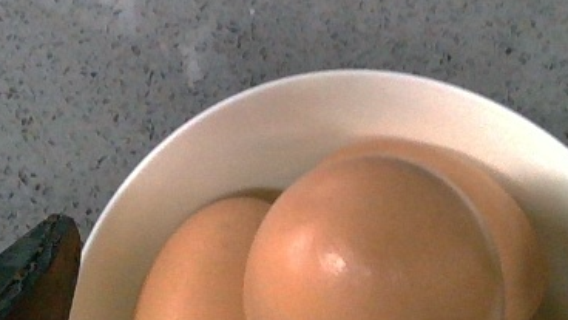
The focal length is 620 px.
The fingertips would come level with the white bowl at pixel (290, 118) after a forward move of 47 mm.
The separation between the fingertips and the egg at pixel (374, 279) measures 15 mm.
